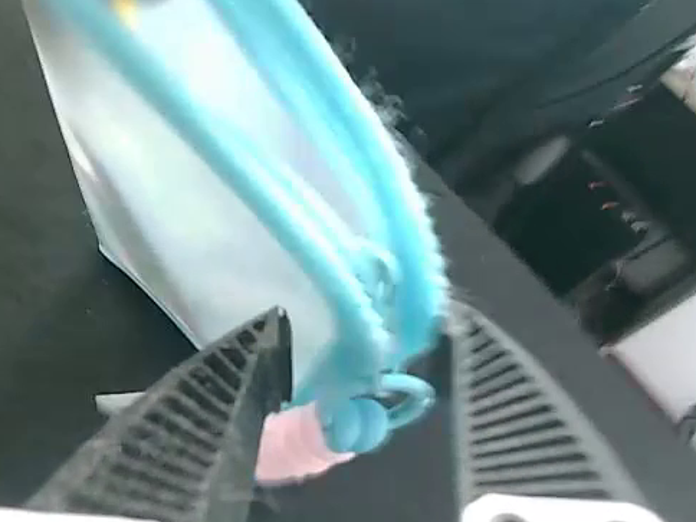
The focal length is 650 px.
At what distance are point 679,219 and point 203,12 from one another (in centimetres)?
135.3

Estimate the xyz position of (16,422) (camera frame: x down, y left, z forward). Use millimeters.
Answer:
(57, 118, 236)

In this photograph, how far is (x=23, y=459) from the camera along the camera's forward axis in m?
0.231

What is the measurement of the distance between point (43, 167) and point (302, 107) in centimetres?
22.8

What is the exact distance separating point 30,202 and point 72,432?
0.108 m

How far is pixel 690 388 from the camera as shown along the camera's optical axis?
5.396 ft

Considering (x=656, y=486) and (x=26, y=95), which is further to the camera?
(x=656, y=486)

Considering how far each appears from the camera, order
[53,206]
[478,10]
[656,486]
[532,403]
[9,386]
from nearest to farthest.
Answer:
1. [532,403]
2. [9,386]
3. [53,206]
4. [656,486]
5. [478,10]

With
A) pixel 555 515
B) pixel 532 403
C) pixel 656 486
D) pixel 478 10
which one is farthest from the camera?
pixel 478 10

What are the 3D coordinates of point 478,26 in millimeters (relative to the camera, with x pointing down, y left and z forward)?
(-225, -125, 618)

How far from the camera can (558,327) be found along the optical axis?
1.489ft

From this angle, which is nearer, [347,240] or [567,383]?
[347,240]

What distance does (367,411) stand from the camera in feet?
0.472

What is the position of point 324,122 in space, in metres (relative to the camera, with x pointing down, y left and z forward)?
(-0.026, 0.004, 0.120)

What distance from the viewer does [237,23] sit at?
0.399 feet

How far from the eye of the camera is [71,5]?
0.115 m

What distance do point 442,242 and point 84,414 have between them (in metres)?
0.257

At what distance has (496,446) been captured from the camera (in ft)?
0.314

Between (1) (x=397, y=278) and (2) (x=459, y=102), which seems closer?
(1) (x=397, y=278)

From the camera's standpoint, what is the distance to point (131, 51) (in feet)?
0.374

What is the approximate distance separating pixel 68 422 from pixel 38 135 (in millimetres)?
146

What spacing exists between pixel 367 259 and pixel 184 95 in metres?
0.044

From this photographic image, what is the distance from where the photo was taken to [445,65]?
2.156 ft
